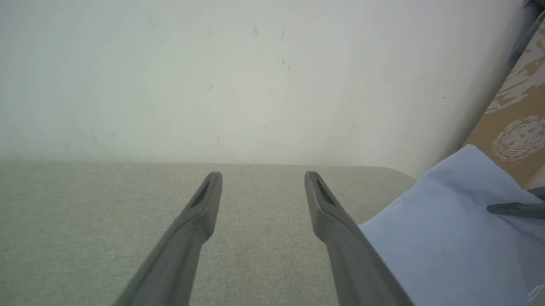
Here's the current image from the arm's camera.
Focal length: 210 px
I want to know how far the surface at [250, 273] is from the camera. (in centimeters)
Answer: The camera is 20.6 centimeters from the surface at [250, 273].
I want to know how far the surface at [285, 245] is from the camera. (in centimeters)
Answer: The camera is 24.2 centimeters from the surface at [285, 245].
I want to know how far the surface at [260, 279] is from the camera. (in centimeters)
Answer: The camera is 20.1 centimeters from the surface at [260, 279].
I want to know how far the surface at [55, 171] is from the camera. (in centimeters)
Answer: The camera is 30.4 centimeters from the surface at [55, 171].
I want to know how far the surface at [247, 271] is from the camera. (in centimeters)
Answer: The camera is 20.7 centimeters from the surface at [247, 271].
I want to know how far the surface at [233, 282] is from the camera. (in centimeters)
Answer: The camera is 19.5 centimeters from the surface at [233, 282].
